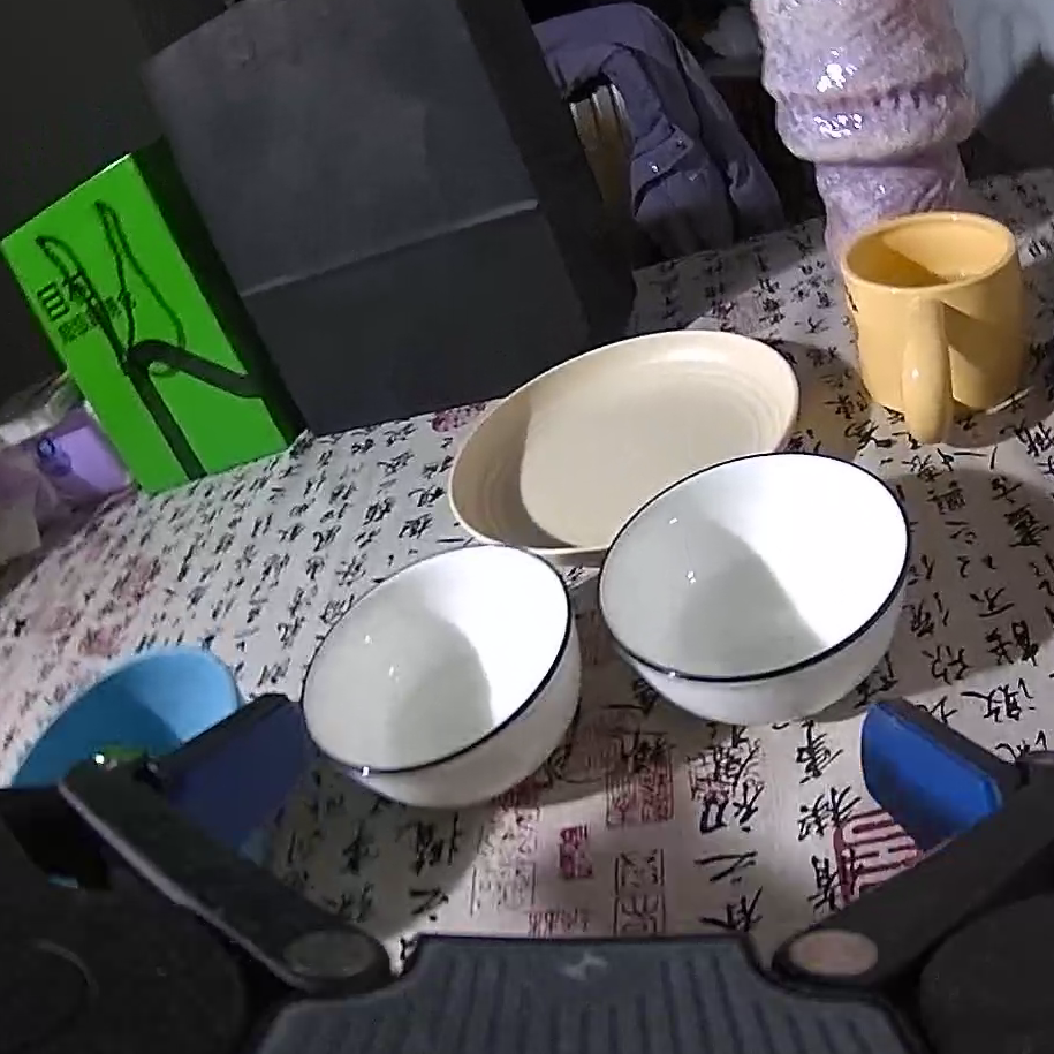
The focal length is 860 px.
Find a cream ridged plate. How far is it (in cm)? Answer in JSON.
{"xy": [624, 421], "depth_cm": 53.6}
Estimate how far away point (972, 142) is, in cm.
129.5
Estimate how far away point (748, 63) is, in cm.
187.0
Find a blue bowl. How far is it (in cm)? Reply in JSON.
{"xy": [157, 702], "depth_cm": 39.2}
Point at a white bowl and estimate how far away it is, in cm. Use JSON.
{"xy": [752, 586], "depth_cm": 36.3}
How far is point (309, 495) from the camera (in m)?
0.620
